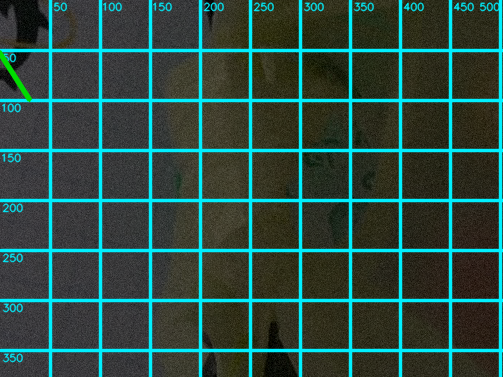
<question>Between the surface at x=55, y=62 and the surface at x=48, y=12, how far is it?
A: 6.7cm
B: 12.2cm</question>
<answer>A</answer>
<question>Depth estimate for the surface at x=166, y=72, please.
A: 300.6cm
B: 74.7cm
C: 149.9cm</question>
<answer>B</answer>
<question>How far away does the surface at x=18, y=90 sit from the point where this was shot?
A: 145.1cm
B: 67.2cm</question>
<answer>B</answer>
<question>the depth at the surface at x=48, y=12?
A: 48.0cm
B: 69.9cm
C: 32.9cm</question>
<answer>B</answer>
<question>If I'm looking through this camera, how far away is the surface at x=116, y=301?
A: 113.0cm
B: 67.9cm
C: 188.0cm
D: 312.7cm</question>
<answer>B</answer>
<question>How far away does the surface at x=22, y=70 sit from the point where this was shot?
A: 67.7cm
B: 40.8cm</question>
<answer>A</answer>
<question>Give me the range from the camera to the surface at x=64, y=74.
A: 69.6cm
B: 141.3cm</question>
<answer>A</answer>
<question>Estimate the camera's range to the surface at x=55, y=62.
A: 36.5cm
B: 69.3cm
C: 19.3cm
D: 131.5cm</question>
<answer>B</answer>
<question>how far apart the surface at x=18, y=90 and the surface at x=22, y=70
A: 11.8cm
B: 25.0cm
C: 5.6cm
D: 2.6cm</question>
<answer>D</answer>
